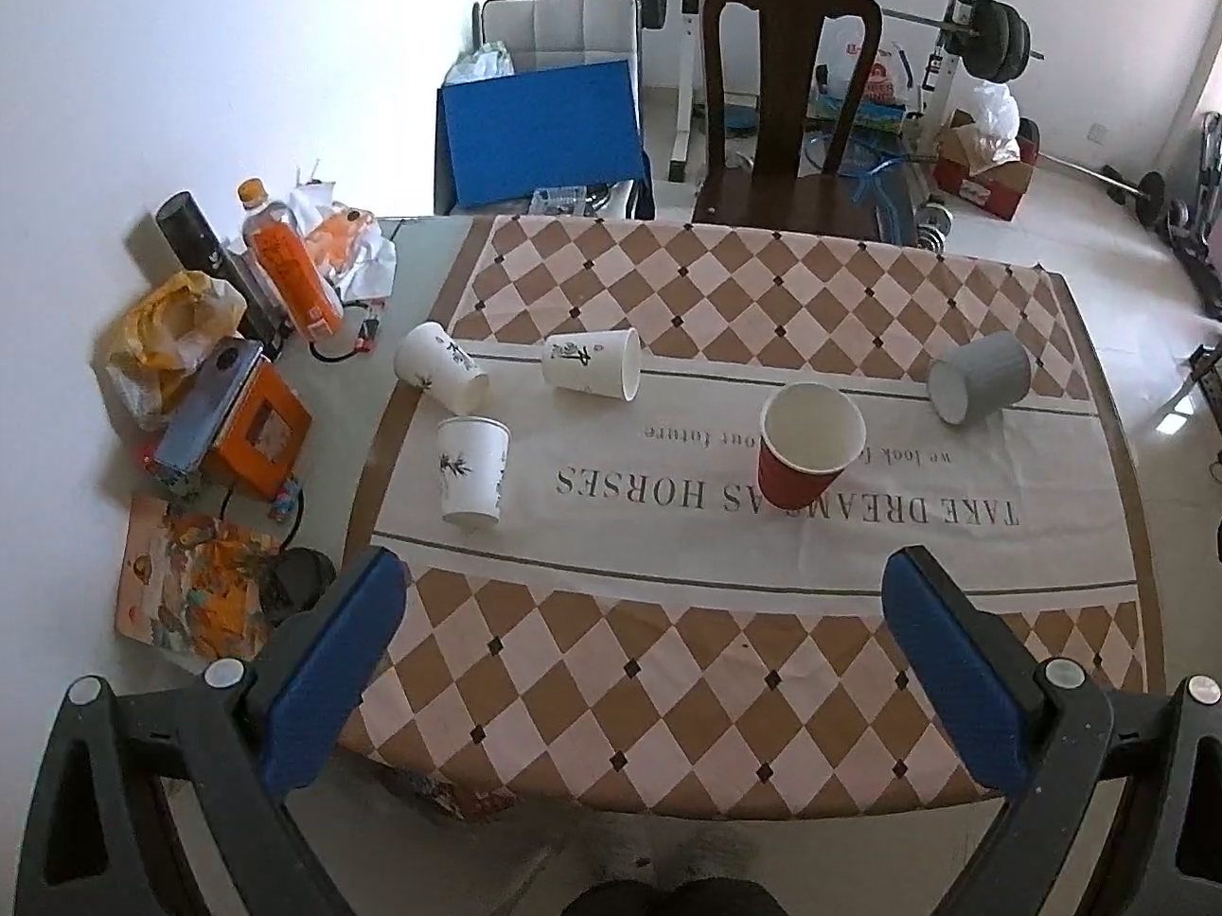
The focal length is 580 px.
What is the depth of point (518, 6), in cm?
121.3
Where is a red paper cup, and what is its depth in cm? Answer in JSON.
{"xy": [812, 427], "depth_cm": 49.5}
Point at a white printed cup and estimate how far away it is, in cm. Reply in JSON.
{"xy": [475, 445], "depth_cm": 51.9}
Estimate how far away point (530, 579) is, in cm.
50.6
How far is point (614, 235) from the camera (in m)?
0.777
